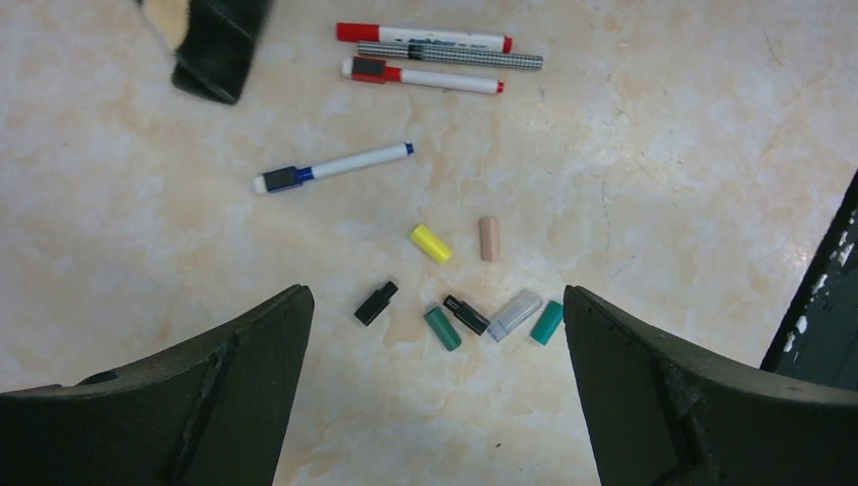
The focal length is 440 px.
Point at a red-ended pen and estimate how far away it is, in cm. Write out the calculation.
Location: (364, 70)
Edges: (342, 66), (503, 88)
Size in the image = sqrt((503 - 342)^2 + (88 - 66)^2) = 162 px
Physical size: about 11.3 cm
Distance = focal length * physical size / size in the image = 440 * 11.3 / 162 = 30.7 cm
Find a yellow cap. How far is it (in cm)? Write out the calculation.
Location: (424, 238)
Edges: (415, 230), (447, 260)
Size in the image = sqrt((447 - 415)^2 + (260 - 230)^2) = 44 px
Physical size: about 3.0 cm
Distance = focal length * physical size / size in the image = 440 * 3.0 / 44 = 30.0 cm
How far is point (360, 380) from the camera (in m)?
0.307
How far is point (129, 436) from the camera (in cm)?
6.1
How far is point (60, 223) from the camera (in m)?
0.304
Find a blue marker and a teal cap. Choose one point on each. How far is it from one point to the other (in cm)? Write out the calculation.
Blue marker: pixel (287, 177), depth: about 29.5 cm
Teal cap: pixel (436, 319), depth: about 30.0 cm
Difference across the image: about 13.9 cm
Depth difference = 30.0 - 29.5 = 0.5 cm
Total distance = sqrt(difference across the image^2 + depth difference^2) = sqrt(13.9^2 + 0.5^2) = 13.9 cm
